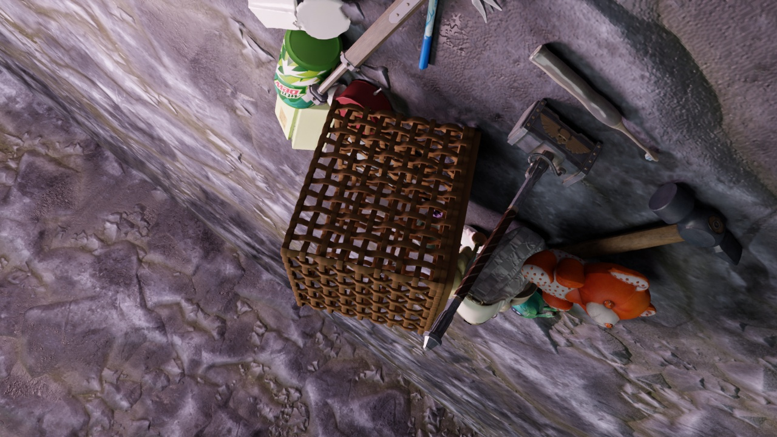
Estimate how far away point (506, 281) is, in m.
0.863
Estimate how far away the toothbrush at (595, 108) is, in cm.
60.6
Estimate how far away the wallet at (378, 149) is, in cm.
97.3
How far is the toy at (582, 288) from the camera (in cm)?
81.1
